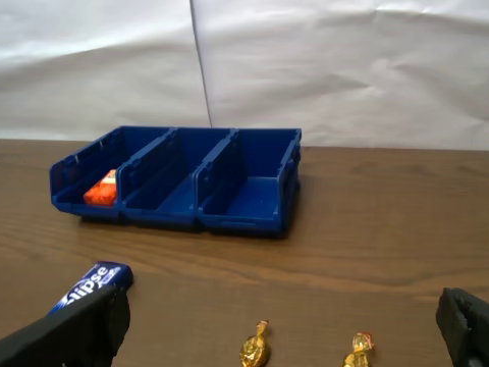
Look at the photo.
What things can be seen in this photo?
Three joined bins, an orange-red packet, a small package with lettering, two shiny wrapped items and dark gripper fingers are on view at a table.
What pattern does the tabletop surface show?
It has a brown wood-grain pattern with streaks running across it.
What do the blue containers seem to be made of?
Moulded plastic
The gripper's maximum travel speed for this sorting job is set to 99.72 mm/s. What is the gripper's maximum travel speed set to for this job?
99.72 mm/s
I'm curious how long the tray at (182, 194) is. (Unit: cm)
31.1 centimetres
